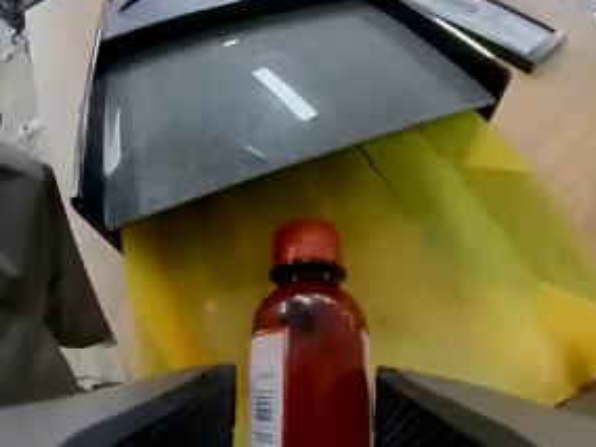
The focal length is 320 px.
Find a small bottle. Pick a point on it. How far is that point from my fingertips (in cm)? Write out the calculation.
Where the fingertips would meet: pixel (281, 368), depth ≈ 10.7 cm
Small bottle: pixel (307, 395), depth ≈ 8.7 cm
Ahead = object depth - fingertip depth = 8.7 - 10.7 = -2.0 cm
Right of the fingertips ≈ 0.9 cm
Down from the fingertips ≈ -0.1 cm
Total distance = √(ahead² + right² + down²) = √((-2.0)² + 0.9² + (-0.1)²) = 2.2 cm
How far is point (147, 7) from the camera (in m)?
0.204
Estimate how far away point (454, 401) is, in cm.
6.6
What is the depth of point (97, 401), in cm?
6.1
